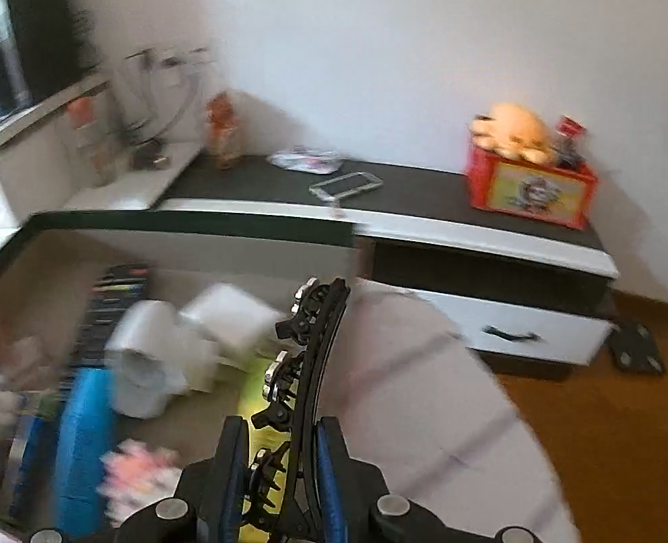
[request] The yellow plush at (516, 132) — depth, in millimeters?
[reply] Roughly 888 millimeters.
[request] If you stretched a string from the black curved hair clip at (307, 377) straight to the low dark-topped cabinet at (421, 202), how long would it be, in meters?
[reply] It's about 0.951 meters.
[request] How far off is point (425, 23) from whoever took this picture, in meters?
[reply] That's 0.931 meters.
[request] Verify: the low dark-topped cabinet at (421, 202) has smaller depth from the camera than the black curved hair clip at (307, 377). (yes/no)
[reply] no
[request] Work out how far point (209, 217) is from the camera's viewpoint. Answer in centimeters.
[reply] The camera is 28.0 centimeters from point (209, 217).
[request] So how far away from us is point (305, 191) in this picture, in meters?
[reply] It's about 1.030 meters away.
